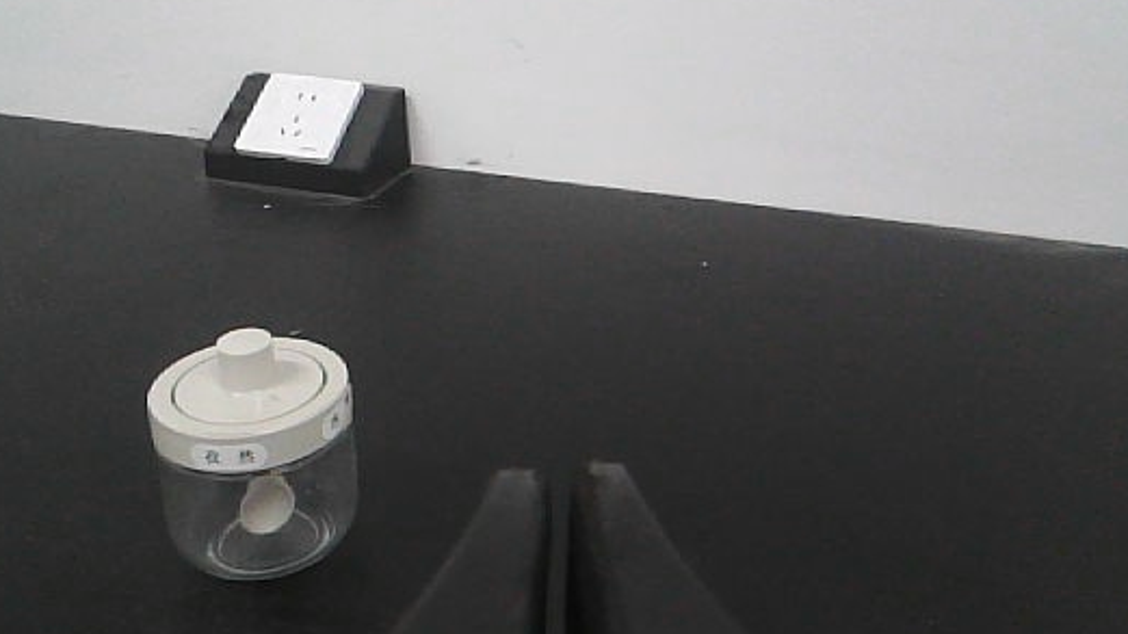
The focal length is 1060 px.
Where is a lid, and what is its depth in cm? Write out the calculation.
Location: (252, 401)
Edge pixels: (151, 415), (347, 383)
Size in the image = sqrt((347 - 151)**2 + (415 - 383)**2) = 199 px
Actual size ~ 7.7 cm
Depth = focal length * actual size / size in the image = 1060 * 7.7 / 199 = 41.0 cm
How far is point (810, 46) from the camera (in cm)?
79.0
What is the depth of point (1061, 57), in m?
0.747
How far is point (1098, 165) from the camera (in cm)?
77.0
